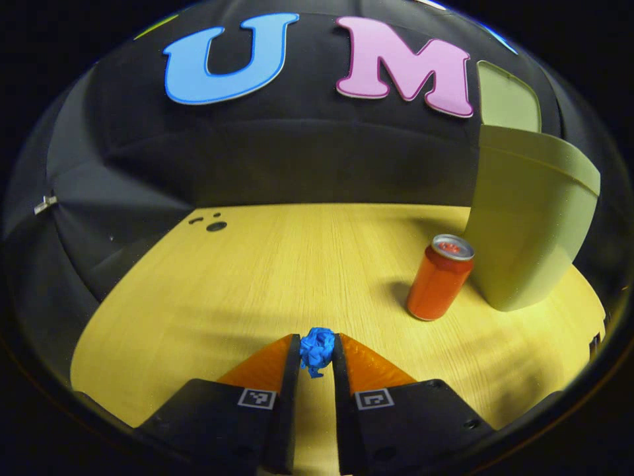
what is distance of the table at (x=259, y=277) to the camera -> 31.7 centimetres
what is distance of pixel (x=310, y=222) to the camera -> 49.2 centimetres
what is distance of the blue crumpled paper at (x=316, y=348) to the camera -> 12.0 centimetres
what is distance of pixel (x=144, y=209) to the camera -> 47.8 centimetres
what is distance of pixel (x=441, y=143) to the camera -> 44.2 centimetres
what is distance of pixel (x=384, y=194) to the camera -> 55.1 centimetres
